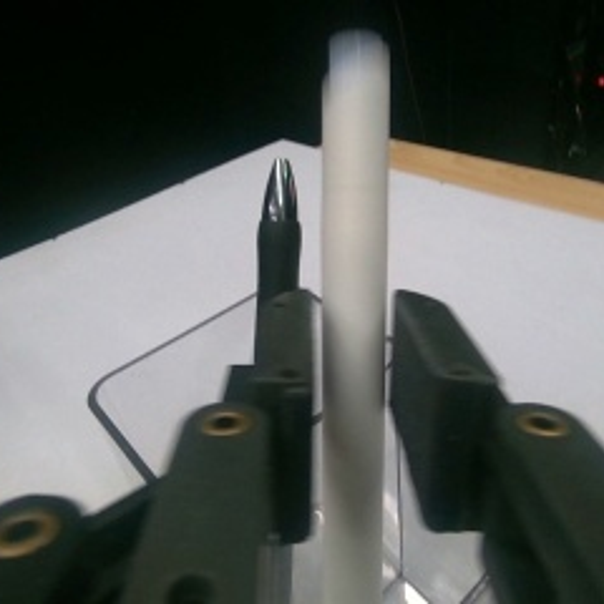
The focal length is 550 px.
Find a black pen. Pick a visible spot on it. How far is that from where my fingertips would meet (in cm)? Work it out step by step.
Where the fingertips would meet: pixel (337, 333), depth ≈ 11.2 cm
Black pen: pixel (278, 240), depth ≈ 14.3 cm
Forward = object depth - fingertip depth = 14.3 - 11.2 = 3.1 cm
Right of the fingertips ≈ -1.3 cm
Down from the fingertips ≈ -2.3 cm
Straight-line distance = sqrt(forward^2 + right^2 + down^2) = sqrt(3.1^2 + (-1.3)^2 + (-2.3)^2) = 4.1 cm
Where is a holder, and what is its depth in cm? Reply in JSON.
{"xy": [174, 366], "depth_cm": 29.3}
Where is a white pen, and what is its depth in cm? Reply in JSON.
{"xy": [356, 315], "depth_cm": 9.2}
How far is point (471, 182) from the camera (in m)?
0.474
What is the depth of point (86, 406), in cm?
27.5
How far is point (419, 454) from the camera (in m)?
0.079
